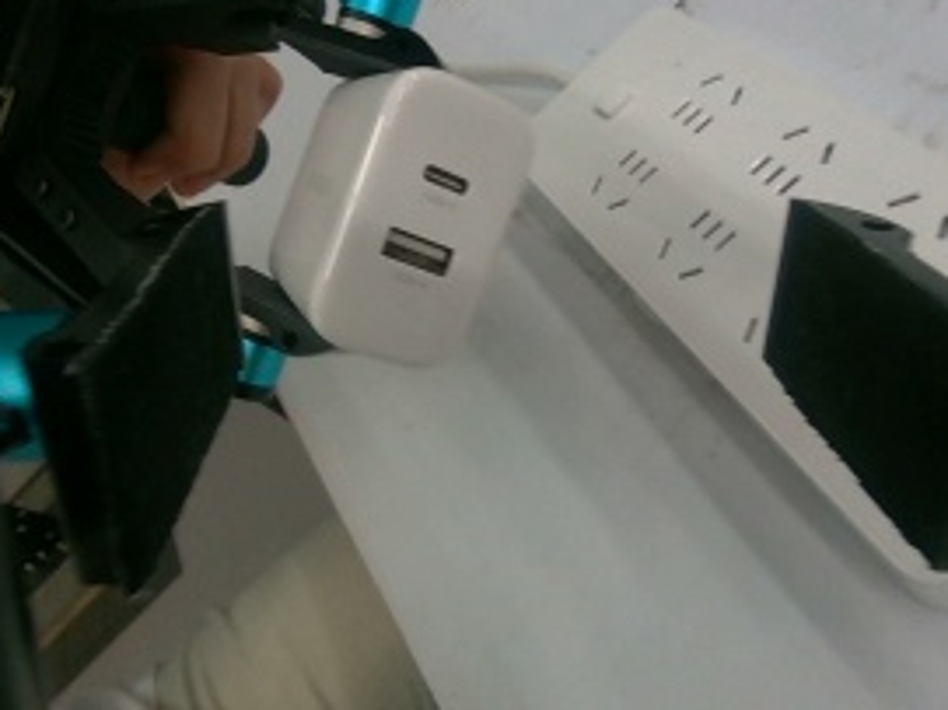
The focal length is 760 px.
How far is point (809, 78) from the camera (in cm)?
27.9
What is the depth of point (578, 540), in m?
0.247
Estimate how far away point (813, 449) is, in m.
0.191
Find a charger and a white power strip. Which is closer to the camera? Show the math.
Charger: pixel (414, 162), depth ≈ 14.4 cm
White power strip: pixel (687, 134), depth ≈ 26.3 cm
Compare the depths: 14.4 < 26.3
Closer to the camera: charger
